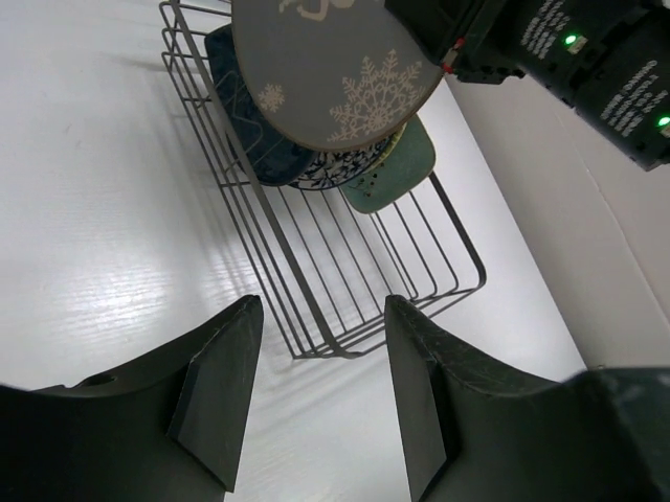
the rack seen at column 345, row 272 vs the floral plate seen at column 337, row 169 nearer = The floral plate
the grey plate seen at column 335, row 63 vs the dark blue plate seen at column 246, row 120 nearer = The grey plate
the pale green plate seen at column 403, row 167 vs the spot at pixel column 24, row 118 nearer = The spot at pixel column 24, row 118
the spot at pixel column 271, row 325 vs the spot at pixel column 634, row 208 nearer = The spot at pixel column 271, row 325
